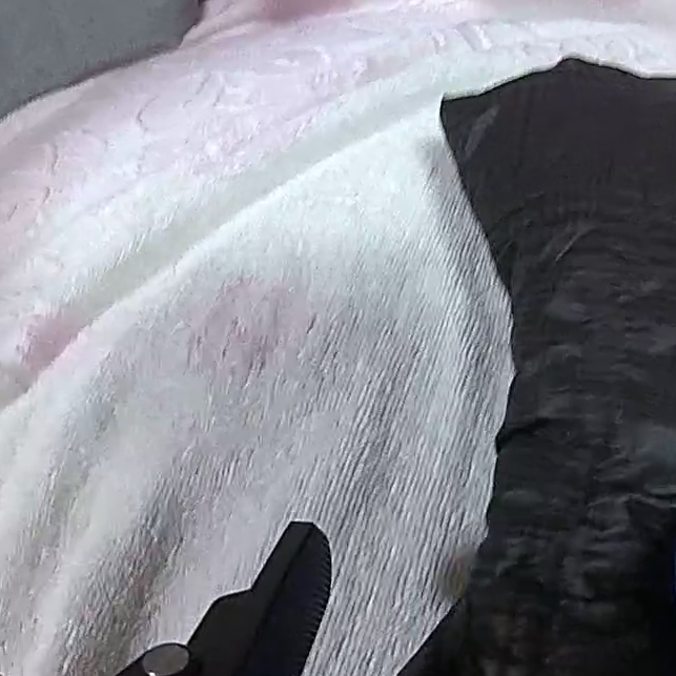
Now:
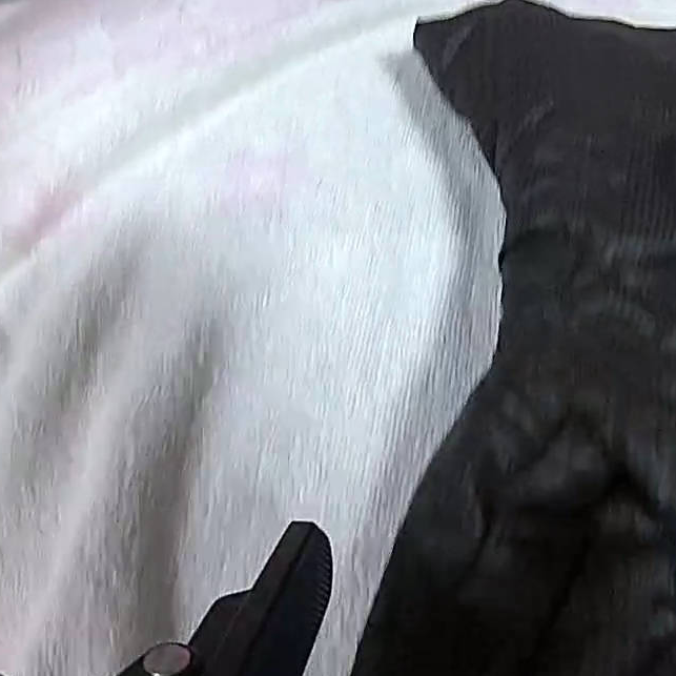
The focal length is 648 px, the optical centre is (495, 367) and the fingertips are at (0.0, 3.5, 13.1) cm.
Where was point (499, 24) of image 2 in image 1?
[536, 98]
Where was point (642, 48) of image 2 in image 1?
out of view
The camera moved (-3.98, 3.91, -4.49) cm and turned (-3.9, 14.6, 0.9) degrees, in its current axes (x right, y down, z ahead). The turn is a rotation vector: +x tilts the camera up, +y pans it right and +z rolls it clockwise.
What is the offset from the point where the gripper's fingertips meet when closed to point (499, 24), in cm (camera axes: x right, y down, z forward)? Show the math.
Match in image 1: (536, 98)
Lens distortion: noticeable, but triangulation still works here
Without the rotation = (536, 98) rotated by (3.9, -14.6, -0.9) degrees = (363, 40)
Parallax in x = 363 − 499 = -136 px
Pixels from centre = 363 − 495 = -132 px
Depth = (focal length × move right − pixels from centre × move ahead) / parallax = (648 × (-3.98) − (-132) × (-4.49)) / (-136) = (-2579.04 − 592.68) / (-136) = -3171.72 / (-136) = 23.3 cm
Right of the camera ≈ 0.2 cm
Down from the camera ≈ -13.7 cm
Offset = (right, down, depth) − fingertips = (0.2, -13.7, 23.3) − (0.0, 3.5, 13.1) = (0.2, -17.2, 10.2) cm
Between the fingers? no
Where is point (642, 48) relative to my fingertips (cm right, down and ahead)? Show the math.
Match in image 1: out of view, so can't triangulate
Estimated depth ≈ 23.4 cm
Right of the camera ≈ 5.9 cm
Down from the camera ≈ -12.9 cm
Offset = (right, down, depth) − fingertips = (5.9, -12.9, 23.4) − (0.0, 3.5, 13.1) = (5.9, -16.4, 10.3) cm
Between the fingers? no
